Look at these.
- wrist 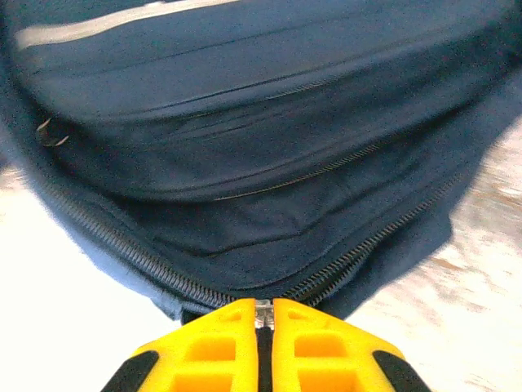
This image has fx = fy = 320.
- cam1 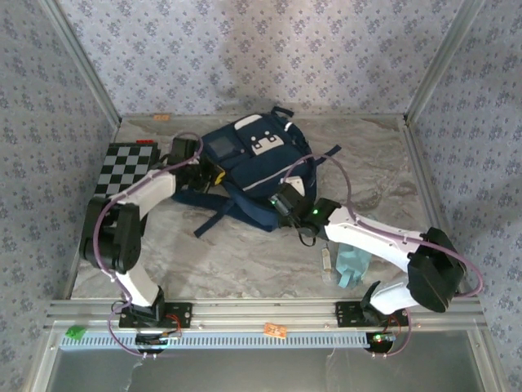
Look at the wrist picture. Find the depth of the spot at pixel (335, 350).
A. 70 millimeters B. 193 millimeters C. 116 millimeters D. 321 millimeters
A. 70 millimeters
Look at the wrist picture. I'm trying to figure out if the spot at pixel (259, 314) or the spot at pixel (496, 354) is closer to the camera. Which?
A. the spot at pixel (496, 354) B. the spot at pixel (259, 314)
B. the spot at pixel (259, 314)
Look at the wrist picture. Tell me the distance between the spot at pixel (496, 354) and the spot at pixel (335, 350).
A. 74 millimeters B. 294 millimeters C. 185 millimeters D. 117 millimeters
C. 185 millimeters
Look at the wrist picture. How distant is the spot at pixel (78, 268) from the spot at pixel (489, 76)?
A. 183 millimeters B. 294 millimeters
B. 294 millimeters
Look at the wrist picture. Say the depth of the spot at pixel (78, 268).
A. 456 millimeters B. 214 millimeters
B. 214 millimeters
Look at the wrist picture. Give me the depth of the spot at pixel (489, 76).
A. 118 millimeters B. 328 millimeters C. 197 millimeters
C. 197 millimeters
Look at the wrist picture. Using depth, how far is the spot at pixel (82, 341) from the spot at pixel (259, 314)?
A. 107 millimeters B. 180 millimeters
B. 180 millimeters
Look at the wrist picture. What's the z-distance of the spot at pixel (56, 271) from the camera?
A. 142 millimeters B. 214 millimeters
B. 214 millimeters
